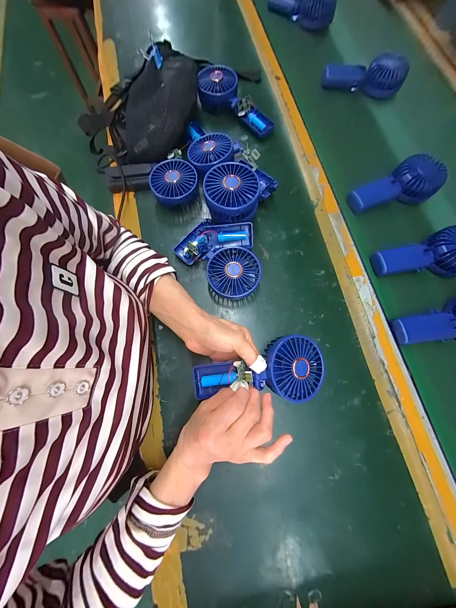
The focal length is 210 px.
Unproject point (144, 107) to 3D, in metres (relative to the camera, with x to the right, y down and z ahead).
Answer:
(-0.161, -0.381, 0.399)

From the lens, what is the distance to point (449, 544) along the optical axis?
27.2 centimetres

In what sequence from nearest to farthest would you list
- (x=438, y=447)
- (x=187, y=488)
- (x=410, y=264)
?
1. (x=187, y=488)
2. (x=438, y=447)
3. (x=410, y=264)

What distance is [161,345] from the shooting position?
1.113ft

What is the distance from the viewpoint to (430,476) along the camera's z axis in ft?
0.954

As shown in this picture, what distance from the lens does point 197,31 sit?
2.214ft

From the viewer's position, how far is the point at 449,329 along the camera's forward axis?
0.322 meters

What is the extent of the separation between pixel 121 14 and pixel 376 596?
132.7 centimetres

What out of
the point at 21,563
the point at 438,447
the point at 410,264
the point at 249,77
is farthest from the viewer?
the point at 249,77

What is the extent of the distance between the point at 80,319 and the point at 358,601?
485mm

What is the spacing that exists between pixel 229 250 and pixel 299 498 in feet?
1.239

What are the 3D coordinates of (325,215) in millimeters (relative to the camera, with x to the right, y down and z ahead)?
(189, -172, 400)

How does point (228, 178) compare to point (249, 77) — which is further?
point (249, 77)

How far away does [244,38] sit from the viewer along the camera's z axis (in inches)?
23.47

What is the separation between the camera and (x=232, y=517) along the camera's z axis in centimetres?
28.6

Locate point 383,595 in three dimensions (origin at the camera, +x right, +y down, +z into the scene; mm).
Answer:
(202, 377, 266)

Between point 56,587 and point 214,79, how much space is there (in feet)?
2.669

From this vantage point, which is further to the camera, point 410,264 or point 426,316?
point 410,264

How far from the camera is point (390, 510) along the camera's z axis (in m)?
0.289

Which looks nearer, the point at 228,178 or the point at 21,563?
the point at 21,563

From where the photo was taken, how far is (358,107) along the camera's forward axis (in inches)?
20.51

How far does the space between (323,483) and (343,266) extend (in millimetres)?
341

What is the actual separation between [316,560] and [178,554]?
183 millimetres
